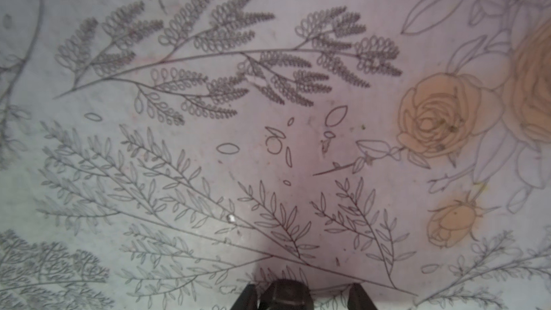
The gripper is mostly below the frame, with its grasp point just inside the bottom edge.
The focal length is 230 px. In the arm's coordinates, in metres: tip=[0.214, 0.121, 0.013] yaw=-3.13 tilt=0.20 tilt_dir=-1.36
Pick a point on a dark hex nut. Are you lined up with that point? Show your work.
Dark hex nut: at (285, 308)
Spot straight below the gripper: (301, 298)
Gap right in the picture ≈ -0.006 m
Gap up in the picture ≈ 0.002 m
Picture right, in the arm's axes = (cos(yaw), sin(yaw)) = (cos(-3.13), sin(-3.13)) = (-1.000, -0.012)
Picture up, in the arm's axes = (-sin(yaw), cos(yaw)) = (0.012, -1.000)
Move = gap right × picture right + gap up × picture up = -0.006 × (-1.000, -0.012) + 0.002 × (0.012, -1.000) = (0.006, -0.002) m
Goal = tip + move = (0.214, 0.121) + (0.006, -0.002) = (0.220, 0.119) m
Distance to move = √(0.006² + (-0.002)²) = 0.006 m
Lined up (within 0.02 m)? 0.006 < 0.02, so yes
